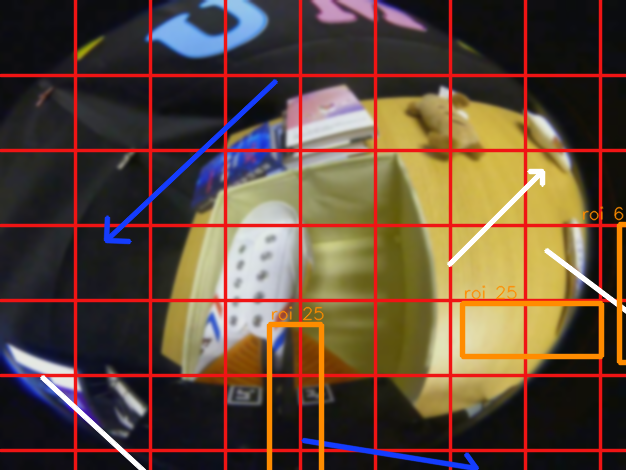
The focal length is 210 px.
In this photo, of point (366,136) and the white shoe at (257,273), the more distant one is point (366,136).
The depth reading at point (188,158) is 0.793 m.
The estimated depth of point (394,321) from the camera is 0.250 m.
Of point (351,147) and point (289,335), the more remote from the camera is point (351,147).
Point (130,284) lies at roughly 0.581 m from the camera.
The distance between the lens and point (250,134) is 0.481 m.
